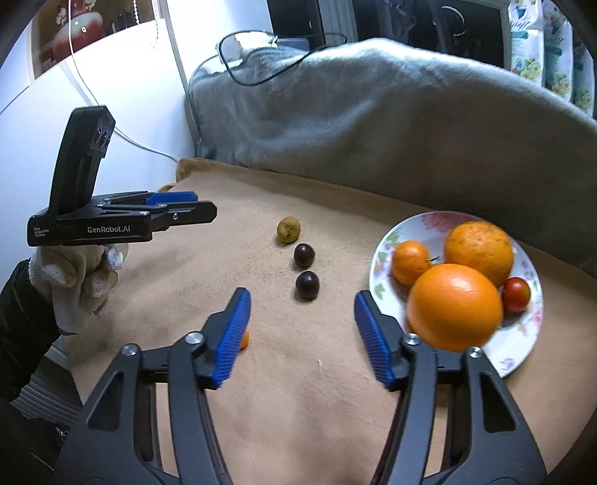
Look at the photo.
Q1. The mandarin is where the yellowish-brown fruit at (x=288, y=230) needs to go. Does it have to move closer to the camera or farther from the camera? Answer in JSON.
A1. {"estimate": "closer"}

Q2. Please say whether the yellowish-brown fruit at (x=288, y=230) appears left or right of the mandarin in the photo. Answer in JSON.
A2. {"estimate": "left"}

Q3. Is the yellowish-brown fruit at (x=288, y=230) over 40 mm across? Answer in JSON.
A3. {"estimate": false}

